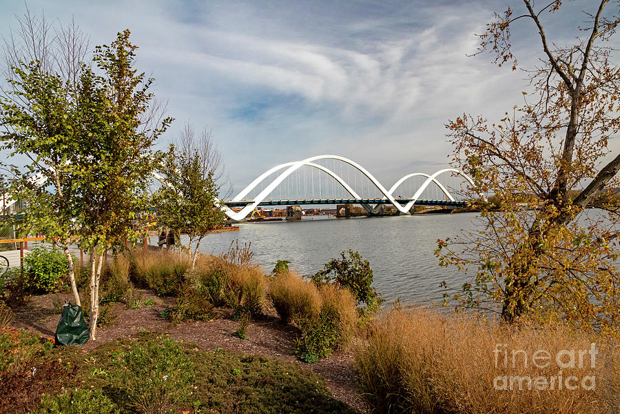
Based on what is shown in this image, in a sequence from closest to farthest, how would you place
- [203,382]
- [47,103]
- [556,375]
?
[556,375], [203,382], [47,103]

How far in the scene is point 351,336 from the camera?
17.9ft

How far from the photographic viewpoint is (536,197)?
14.0 feet

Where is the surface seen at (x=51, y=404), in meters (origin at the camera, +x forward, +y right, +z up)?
(2.58, -1.98, -1.51)

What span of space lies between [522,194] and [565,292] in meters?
1.25

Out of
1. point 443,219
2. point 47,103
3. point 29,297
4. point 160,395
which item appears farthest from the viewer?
point 443,219

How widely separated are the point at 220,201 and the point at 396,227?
43.3m

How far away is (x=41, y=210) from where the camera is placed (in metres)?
4.96

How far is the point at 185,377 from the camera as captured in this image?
3.14m

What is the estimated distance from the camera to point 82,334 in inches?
209

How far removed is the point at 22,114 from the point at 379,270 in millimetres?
14937

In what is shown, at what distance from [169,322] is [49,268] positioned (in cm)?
455

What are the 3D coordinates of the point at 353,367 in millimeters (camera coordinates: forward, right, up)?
(4867, 632, -2313)

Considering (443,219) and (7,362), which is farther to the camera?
(443,219)

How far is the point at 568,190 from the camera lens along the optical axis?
4.57m

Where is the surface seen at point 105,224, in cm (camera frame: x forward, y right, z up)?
(549, -334, -29)

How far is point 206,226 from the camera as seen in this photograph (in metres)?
11.6

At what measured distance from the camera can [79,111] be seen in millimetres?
5293

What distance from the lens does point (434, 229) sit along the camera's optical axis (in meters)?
45.3

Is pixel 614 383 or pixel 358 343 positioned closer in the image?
pixel 614 383

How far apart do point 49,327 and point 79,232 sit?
2.24 metres

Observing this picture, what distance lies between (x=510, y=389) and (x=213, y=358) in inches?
149
